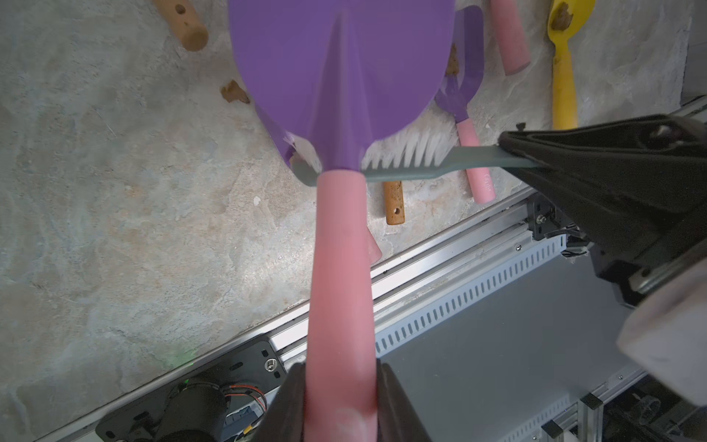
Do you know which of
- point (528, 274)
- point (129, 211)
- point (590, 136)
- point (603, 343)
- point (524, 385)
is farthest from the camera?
point (603, 343)

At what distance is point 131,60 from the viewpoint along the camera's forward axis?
0.21 m

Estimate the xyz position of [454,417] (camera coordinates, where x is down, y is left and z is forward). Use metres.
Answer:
(0.315, -0.203, 0.449)

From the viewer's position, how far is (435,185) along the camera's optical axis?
0.32 m

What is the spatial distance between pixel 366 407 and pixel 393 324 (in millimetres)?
309

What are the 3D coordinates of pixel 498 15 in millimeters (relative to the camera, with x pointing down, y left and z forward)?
(-227, -173, 276)

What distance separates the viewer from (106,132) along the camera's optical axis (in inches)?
8.38

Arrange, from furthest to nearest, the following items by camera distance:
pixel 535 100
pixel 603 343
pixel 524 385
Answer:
pixel 603 343, pixel 524 385, pixel 535 100

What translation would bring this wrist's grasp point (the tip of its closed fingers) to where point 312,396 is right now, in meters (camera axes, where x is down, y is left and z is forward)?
(-0.009, 0.009, -0.029)

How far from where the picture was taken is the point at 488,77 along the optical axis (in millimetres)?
306

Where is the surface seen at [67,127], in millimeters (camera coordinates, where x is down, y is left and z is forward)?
(-82, 229, 205)

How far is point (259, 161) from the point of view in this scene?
25.4 centimetres

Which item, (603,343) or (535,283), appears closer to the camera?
(535,283)

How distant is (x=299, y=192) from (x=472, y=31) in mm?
250

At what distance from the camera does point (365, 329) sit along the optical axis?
70mm

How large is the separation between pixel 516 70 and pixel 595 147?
0.709 feet

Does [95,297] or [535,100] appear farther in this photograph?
[535,100]

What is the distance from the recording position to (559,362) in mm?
502

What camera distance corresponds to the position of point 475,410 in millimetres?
460

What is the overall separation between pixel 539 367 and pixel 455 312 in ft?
0.88

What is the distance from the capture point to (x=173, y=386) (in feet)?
0.91

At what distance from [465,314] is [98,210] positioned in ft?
1.55

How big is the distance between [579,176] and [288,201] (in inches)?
9.18

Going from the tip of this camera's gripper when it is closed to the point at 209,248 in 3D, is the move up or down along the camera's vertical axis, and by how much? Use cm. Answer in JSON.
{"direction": "up", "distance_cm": 3.5}

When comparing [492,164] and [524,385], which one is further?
[524,385]

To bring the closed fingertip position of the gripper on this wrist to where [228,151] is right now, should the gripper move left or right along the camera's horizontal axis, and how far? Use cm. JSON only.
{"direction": "left", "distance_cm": 11.3}

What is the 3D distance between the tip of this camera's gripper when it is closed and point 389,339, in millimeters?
290
